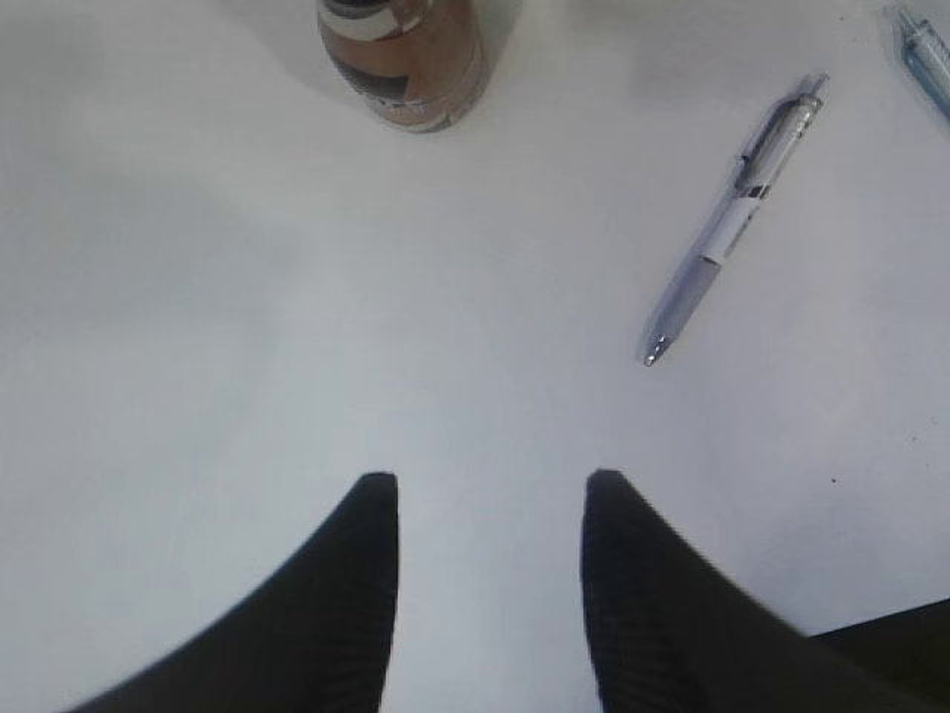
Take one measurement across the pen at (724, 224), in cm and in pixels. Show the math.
Actual size: about 14.5 cm
Edge pixels: (645, 354), (816, 76)
Size in the image = sqrt((816 - 645)^2 + (354 - 76)^2) = 326 px
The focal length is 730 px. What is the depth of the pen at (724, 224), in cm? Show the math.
Distance = focal length * actual size / size in the image = 730 * 14.5 / 326 = 32.5 cm
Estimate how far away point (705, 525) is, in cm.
34.9
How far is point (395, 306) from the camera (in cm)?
35.2
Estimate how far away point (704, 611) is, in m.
0.079
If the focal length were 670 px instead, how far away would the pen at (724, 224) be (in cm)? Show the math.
Distance = focal length * actual size / size in the image = 670 * 14.5 / 326 = 29.8 cm
